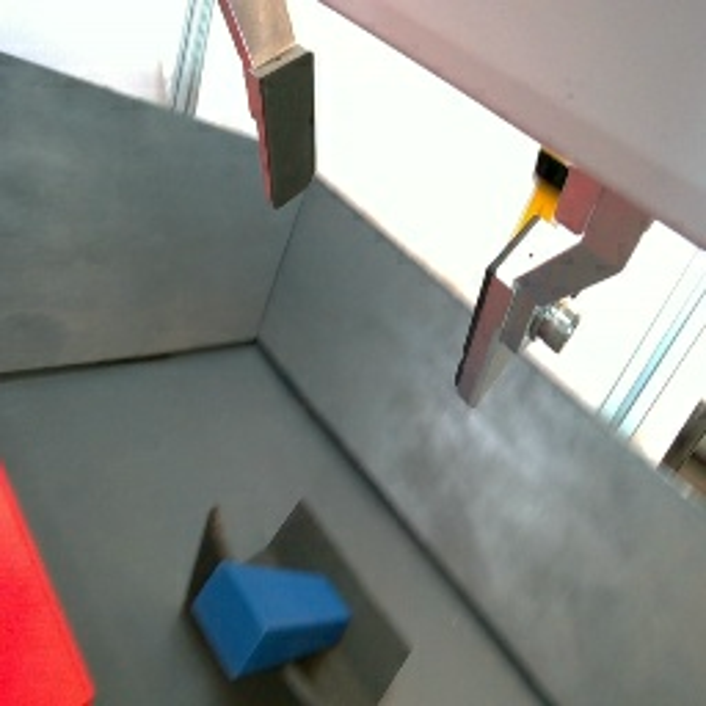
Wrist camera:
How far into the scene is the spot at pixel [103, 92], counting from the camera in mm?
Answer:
426mm
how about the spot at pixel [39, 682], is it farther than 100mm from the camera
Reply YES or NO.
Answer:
YES
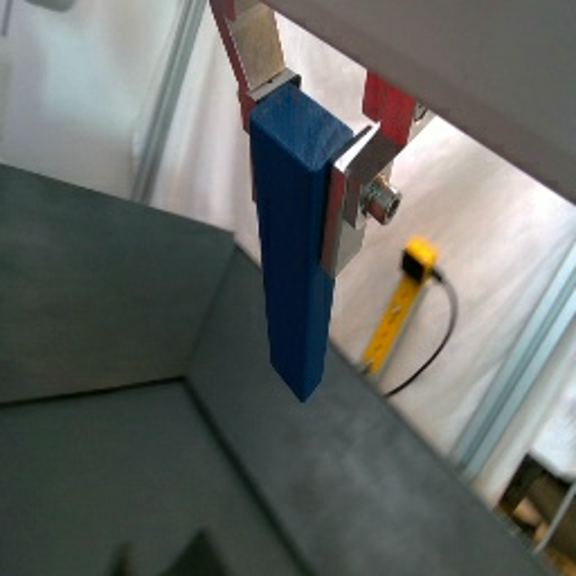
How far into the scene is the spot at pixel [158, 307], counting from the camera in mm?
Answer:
547mm
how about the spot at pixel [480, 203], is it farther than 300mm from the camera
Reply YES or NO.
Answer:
YES
